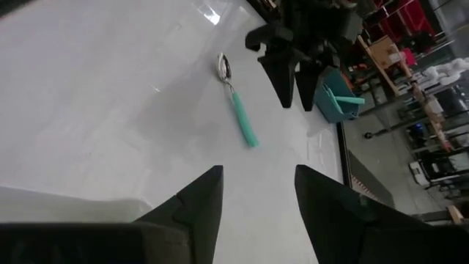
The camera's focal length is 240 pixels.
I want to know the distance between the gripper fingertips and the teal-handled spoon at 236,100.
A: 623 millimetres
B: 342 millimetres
B
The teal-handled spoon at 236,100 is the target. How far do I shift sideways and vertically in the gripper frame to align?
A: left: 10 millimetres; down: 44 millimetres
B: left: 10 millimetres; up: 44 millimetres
A
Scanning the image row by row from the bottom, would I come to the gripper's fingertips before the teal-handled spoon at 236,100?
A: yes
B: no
A
